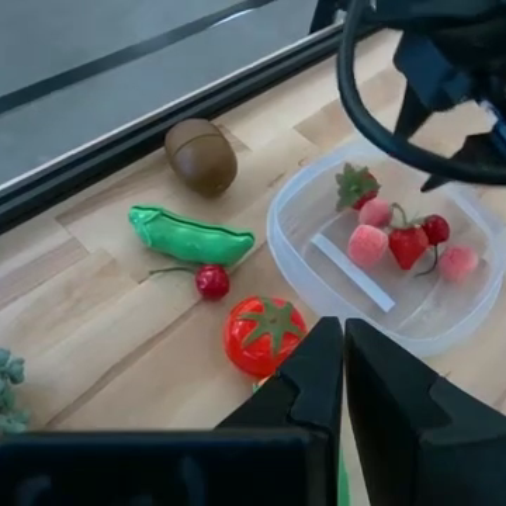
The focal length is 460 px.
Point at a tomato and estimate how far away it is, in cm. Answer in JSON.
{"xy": [264, 329], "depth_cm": 27.6}
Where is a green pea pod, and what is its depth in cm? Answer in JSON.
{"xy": [203, 243], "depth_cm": 32.6}
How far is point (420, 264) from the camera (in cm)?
37.9
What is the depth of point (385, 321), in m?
0.345
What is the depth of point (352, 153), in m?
0.393
